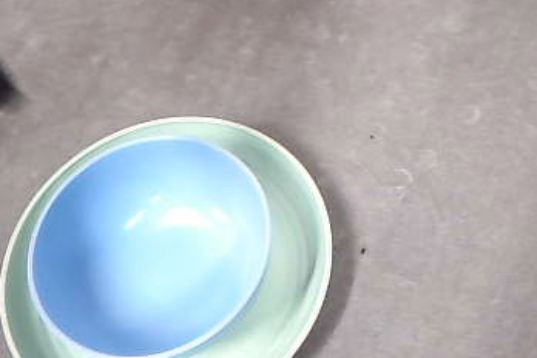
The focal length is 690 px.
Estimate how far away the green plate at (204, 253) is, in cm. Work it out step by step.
True span ≈ 19.9 cm
Edges: (10, 351), (320, 196)
Span in pixels = √((320 - 10)² + (351 - 196)²) = 347 px
Distance from the camera = focal length × true span / span in pixels = 690 × 19.9 / 347 = 39.6 cm
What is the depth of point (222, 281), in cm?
41.4
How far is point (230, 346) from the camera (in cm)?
40.4
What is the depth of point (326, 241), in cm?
39.8
